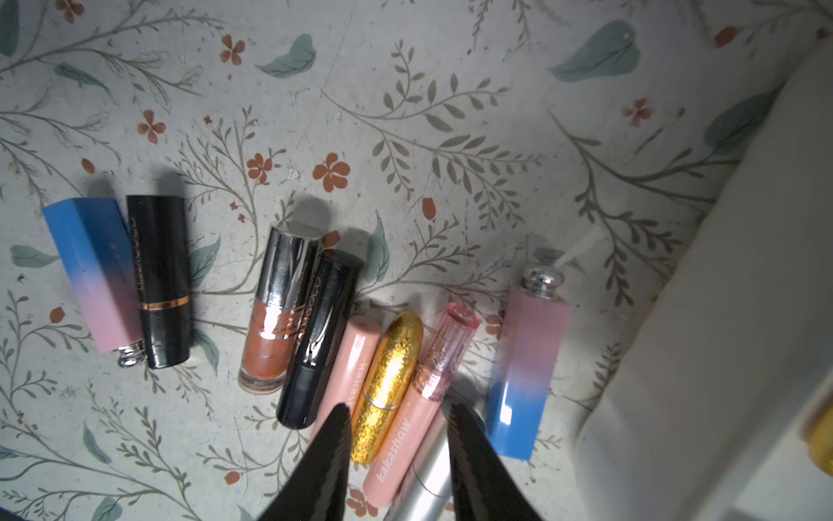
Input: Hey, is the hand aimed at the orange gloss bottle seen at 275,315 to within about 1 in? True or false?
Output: False.
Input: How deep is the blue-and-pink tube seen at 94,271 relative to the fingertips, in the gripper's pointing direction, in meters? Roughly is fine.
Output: The approach-axis offset between the TCP and the blue-and-pink tube seen at 94,271 is 0.06 m.
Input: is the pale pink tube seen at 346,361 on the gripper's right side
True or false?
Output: False.
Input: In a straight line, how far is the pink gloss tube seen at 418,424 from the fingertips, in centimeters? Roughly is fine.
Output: Distance from the claw tips to the pink gloss tube seen at 418,424 is estimated at 5 cm.
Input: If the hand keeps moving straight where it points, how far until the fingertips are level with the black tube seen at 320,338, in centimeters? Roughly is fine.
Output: The approach depth from the fingertips to the black tube seen at 320,338 is about 4 cm.
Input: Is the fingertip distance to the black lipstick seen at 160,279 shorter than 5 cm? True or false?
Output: False.
